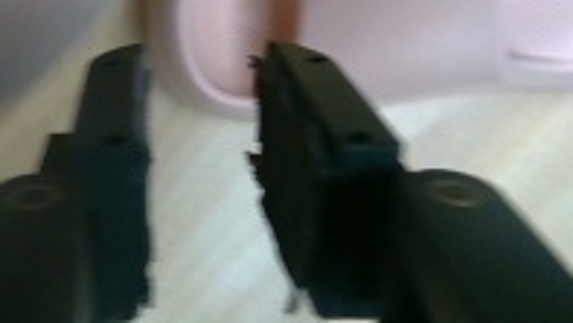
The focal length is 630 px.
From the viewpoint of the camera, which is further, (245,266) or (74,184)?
(245,266)

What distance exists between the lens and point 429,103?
0.322 metres

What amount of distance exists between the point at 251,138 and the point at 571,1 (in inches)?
5.99

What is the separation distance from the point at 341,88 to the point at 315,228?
0.024 meters

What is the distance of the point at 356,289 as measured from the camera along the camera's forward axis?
9.4 centimetres

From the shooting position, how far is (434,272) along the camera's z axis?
72 millimetres

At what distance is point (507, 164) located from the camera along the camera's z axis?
0.336 metres

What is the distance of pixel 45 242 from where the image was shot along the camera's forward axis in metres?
0.067

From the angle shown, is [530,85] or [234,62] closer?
[234,62]

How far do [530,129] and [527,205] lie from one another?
3.7 centimetres

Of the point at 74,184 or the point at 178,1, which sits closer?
the point at 74,184

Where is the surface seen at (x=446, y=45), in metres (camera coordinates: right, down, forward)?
(0.060, -0.045, 0.257)

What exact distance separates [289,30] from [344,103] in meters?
0.182

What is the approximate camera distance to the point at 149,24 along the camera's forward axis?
0.283 meters

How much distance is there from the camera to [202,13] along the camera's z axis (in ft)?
0.935

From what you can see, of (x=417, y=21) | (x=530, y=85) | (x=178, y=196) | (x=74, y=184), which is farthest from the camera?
(x=530, y=85)

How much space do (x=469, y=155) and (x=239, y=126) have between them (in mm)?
114

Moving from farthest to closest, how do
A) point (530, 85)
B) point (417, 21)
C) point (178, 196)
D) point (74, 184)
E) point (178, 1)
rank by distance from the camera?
1. point (530, 85)
2. point (178, 196)
3. point (178, 1)
4. point (417, 21)
5. point (74, 184)

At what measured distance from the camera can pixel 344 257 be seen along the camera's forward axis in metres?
0.091

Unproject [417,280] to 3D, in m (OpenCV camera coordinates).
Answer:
(0.014, 0.013, 0.076)

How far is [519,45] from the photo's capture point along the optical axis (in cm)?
29.8

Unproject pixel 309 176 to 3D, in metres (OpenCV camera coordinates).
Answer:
(0.003, 0.002, 0.088)
